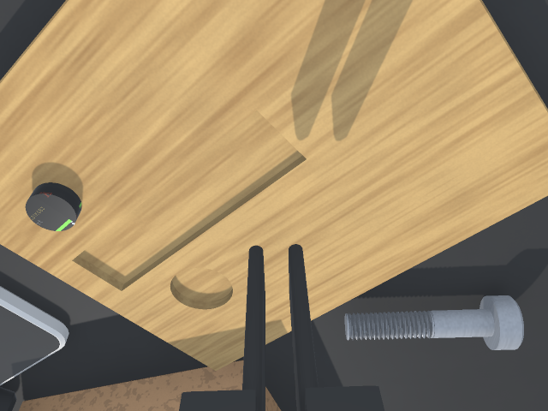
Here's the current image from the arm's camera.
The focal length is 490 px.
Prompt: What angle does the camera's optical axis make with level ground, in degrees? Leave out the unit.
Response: 51

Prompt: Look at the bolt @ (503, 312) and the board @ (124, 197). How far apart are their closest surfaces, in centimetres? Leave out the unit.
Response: 0.9

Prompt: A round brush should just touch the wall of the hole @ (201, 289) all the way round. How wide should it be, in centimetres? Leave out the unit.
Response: 2.6

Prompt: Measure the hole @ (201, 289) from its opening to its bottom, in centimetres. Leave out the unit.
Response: 0.4

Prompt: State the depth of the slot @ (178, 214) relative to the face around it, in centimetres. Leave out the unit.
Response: 0.4

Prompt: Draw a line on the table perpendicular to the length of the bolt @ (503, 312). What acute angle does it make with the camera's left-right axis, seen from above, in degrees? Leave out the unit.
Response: 86

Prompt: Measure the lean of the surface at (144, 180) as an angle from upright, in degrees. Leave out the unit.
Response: 90

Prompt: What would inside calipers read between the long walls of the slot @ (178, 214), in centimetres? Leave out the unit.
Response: 2.4

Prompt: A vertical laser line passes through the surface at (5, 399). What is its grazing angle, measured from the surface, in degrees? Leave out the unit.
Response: 4

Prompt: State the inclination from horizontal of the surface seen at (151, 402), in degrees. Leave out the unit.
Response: 90

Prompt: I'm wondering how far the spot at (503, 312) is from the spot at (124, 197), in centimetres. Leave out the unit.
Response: 15.7

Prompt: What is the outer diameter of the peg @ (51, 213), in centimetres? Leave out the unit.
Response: 1.7

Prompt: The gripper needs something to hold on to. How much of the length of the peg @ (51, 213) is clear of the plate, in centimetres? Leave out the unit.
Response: 0.6

